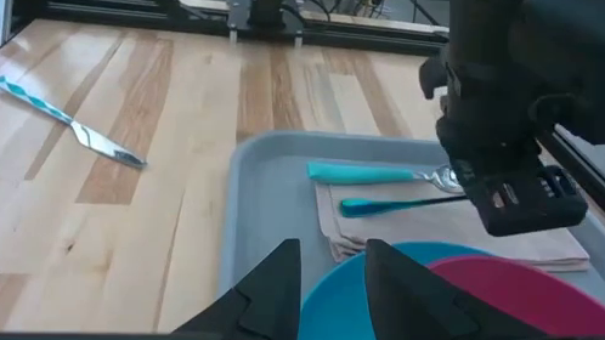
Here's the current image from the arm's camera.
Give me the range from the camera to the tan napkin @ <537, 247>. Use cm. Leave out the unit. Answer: 36.8
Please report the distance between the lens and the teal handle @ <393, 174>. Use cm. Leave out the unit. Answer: 40.9
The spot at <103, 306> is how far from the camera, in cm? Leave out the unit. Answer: 26.4
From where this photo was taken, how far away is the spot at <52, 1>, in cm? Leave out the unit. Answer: 63.2
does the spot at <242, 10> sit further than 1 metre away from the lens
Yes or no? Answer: no
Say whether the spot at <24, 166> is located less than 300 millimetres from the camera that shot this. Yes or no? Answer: no
